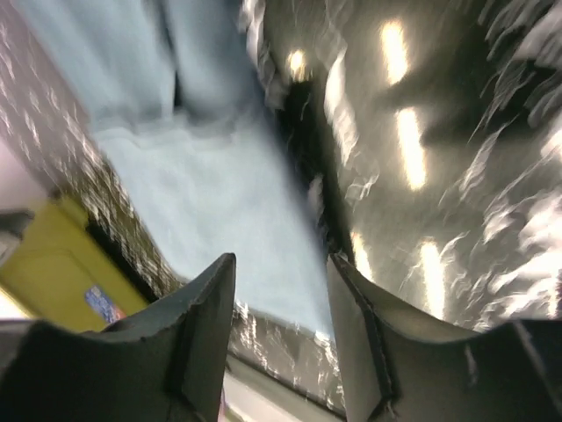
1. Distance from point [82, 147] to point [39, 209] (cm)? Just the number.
26.0
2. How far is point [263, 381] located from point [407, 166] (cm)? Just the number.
55.5
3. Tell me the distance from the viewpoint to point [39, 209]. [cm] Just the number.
58.8
